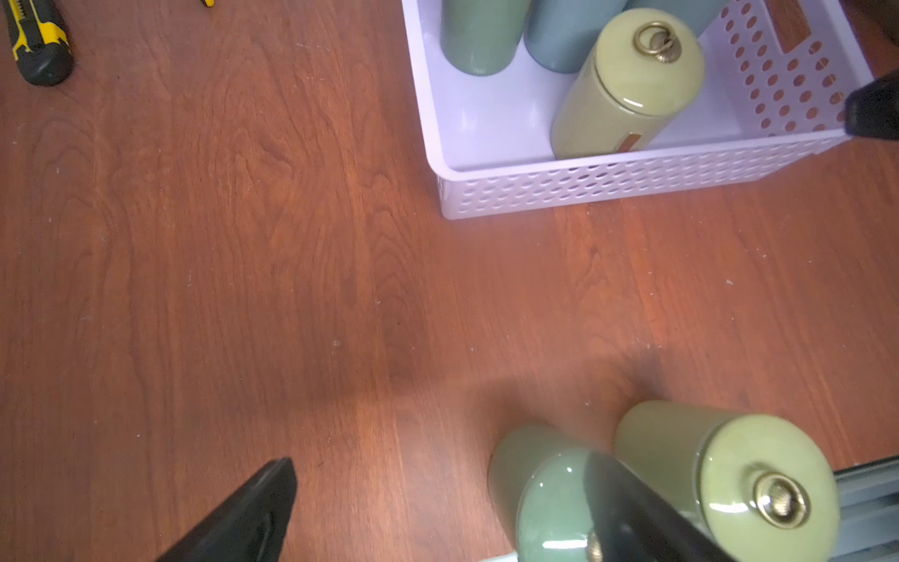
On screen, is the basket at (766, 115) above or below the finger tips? Above.
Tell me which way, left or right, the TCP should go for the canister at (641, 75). Right.
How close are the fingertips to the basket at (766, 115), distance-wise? 0.415 meters.
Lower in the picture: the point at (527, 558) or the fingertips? The point at (527, 558).
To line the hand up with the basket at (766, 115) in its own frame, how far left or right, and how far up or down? Right: 0.303 meters / up: 0.089 meters.
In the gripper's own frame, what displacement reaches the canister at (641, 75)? Right: 0.133 meters / up: 0.112 meters / forward: 0.186 meters.
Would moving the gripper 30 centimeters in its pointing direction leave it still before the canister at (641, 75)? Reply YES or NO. NO.
